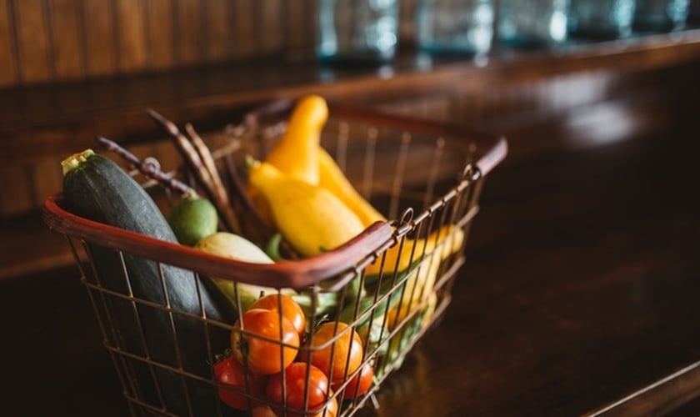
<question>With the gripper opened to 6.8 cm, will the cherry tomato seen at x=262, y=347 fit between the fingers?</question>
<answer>Yep</answer>
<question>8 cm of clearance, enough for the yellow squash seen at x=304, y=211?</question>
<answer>Yep</answer>
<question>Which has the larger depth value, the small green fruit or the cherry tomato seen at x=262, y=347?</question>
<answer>My answer is the small green fruit.</answer>
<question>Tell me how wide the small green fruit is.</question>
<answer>Roughly 4.1 cm.</answer>
